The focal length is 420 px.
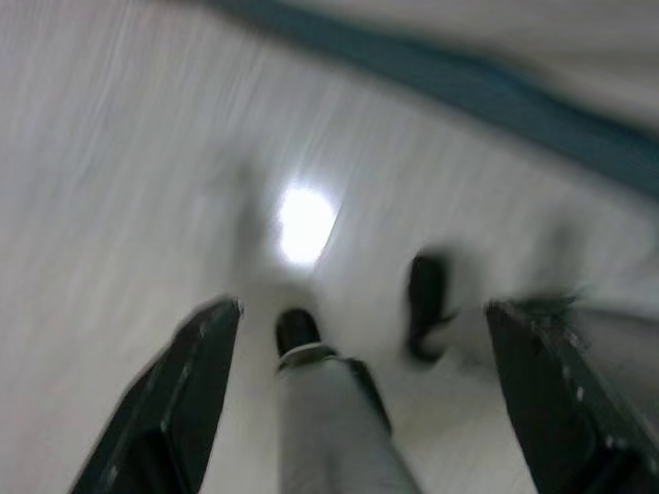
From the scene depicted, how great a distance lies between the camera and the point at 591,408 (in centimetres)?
7.0

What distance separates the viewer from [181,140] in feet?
1.961

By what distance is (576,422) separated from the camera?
7.2 cm

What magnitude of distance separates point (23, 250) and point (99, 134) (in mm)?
199

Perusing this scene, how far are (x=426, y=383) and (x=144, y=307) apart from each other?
43.4 cm

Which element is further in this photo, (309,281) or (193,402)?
(309,281)

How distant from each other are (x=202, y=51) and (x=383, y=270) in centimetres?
40.9

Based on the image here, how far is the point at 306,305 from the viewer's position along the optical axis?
2.063 ft

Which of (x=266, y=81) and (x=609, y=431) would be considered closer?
(x=609, y=431)

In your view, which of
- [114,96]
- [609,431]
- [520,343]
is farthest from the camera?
[114,96]

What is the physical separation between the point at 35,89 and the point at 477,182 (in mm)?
644

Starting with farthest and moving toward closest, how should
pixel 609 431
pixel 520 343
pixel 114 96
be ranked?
pixel 114 96
pixel 520 343
pixel 609 431

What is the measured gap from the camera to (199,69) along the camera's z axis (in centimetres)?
59.0

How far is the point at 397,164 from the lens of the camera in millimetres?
629

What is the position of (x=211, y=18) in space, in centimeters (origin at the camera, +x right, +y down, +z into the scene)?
(-16.9, -32.2, 58.5)

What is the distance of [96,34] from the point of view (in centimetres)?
57.6

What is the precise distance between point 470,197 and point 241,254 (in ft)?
1.161

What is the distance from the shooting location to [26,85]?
575 mm

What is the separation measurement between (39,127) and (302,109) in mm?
365

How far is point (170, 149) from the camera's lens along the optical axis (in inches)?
23.53

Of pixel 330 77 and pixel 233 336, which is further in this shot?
pixel 330 77

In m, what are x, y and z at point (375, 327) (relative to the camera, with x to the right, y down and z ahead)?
(0.066, 0.124, 0.643)

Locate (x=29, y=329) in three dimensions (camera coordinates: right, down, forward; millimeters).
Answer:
(-435, 119, 600)
